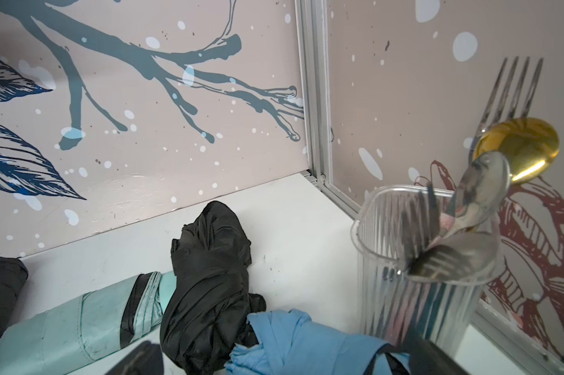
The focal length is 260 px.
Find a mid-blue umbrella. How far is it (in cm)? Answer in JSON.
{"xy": [312, 360], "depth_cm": 16.8}
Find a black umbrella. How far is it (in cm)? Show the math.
Pixel: (208, 289)
Endpoints: (176, 288), (264, 300)
Apparent size = √((264 − 176)² + (300 − 288)²) = 89 px
Physical size ≈ 8.0 cm
Distance from the camera = focal length × physical size / apparent size = 260 × 8.0 / 89 = 23.4 cm
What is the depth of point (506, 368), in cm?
19.8
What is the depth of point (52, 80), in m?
0.383
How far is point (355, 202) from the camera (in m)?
0.501
